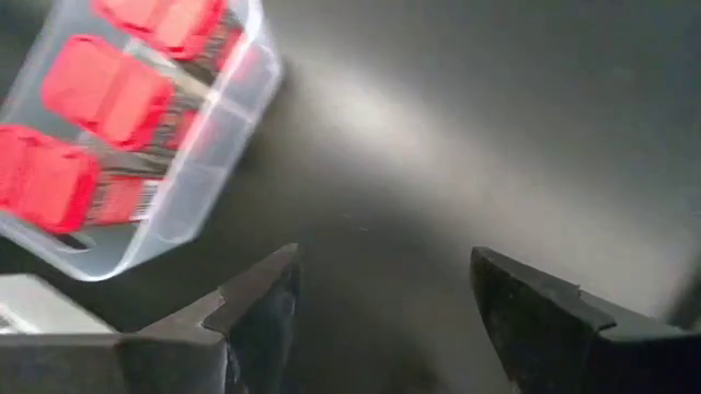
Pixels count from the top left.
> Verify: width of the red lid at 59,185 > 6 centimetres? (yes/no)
no
